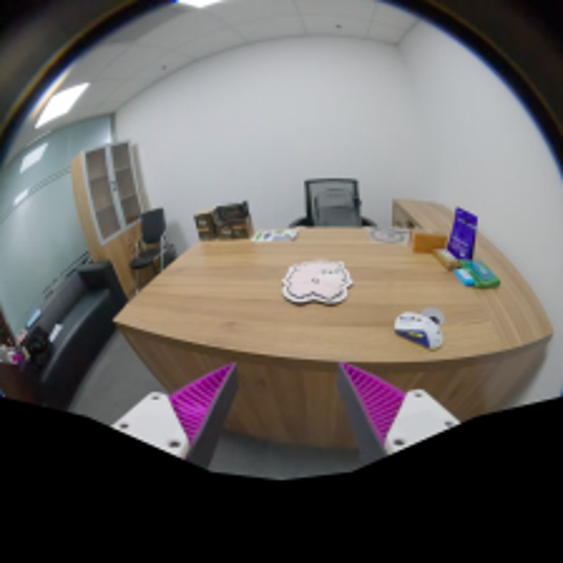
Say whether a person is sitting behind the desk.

No, nobody is sitting behind the desk.

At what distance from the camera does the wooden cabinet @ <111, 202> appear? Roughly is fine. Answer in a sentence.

The camera is 178cm from the wooden cabinet @ <111, 202>.

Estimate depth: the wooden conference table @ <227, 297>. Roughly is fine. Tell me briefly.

About 62cm.

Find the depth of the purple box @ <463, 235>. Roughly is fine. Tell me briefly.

Close to 58cm.

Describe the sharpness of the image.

The image is somewhat soft and low in resolution, so small details are blurry.

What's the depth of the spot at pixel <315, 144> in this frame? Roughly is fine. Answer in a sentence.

It's 165cm away.

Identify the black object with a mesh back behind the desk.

It is an office chair.

